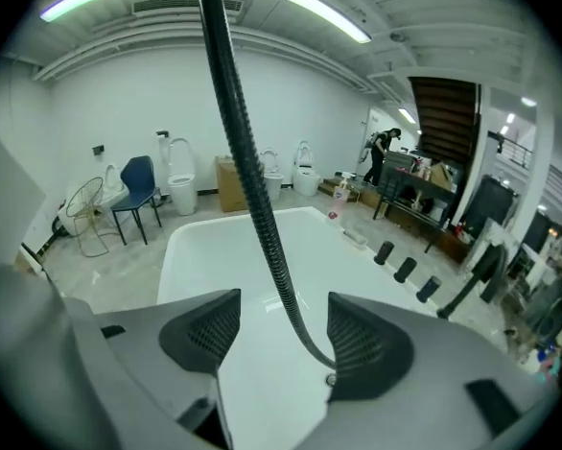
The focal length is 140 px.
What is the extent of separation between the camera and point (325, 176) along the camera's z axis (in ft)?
10.812

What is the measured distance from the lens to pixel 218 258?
627 millimetres

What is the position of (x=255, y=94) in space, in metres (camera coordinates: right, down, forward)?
(-0.418, -2.080, 1.816)

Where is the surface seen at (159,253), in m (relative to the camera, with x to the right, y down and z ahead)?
(-1.148, 0.274, 1.126)

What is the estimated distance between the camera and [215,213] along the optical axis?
6.027 ft

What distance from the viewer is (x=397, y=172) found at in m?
1.591

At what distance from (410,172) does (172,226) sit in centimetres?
355.4

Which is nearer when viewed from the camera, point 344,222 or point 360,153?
point 344,222

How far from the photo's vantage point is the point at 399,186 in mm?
1959

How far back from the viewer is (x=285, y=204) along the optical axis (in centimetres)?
228.1

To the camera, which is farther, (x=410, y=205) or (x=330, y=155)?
(x=330, y=155)

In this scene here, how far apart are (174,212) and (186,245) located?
1645mm

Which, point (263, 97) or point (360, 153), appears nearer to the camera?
point (263, 97)

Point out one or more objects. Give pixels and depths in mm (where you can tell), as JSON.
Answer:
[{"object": "hose", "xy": [247, 173]}, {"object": "bathtub", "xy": [215, 258], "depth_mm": 622}]

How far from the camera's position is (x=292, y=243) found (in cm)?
69.7

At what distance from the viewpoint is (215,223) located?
614 millimetres

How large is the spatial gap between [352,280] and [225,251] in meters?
0.547

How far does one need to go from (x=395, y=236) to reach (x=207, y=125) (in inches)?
125.28
